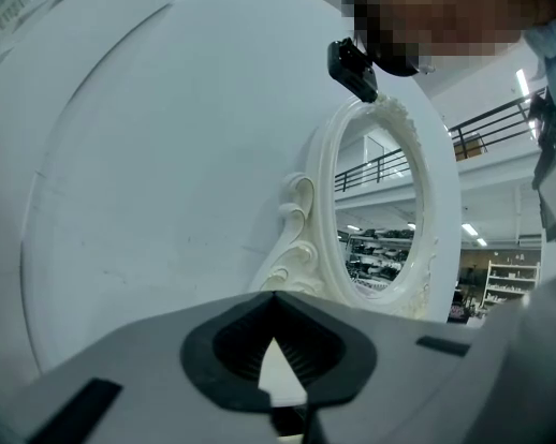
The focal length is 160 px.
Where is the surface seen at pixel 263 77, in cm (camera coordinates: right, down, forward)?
(-3.5, -37.7, 33.0)

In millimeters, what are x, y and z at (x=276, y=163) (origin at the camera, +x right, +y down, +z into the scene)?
(-3, -127, 336)

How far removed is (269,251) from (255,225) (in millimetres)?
60

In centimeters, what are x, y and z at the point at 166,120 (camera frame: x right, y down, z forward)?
(-24.1, -21.9, 26.8)

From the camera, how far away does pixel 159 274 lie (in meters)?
0.263

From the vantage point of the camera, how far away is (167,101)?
0.874 ft

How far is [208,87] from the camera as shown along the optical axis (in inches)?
11.53

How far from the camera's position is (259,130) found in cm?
32.6

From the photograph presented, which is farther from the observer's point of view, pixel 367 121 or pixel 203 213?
pixel 367 121

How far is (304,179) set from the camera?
0.932 ft

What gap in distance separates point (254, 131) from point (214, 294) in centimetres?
35.5

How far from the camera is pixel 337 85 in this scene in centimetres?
39.2

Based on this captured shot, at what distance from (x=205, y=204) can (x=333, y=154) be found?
278mm

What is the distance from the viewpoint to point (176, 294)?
271 millimetres

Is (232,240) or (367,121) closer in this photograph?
(232,240)

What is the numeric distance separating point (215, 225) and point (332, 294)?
0.270m

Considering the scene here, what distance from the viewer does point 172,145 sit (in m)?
0.274

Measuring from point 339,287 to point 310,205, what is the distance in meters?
0.175

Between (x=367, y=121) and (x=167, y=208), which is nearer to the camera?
(x=167, y=208)

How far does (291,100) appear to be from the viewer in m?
0.350

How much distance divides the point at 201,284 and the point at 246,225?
14.7cm
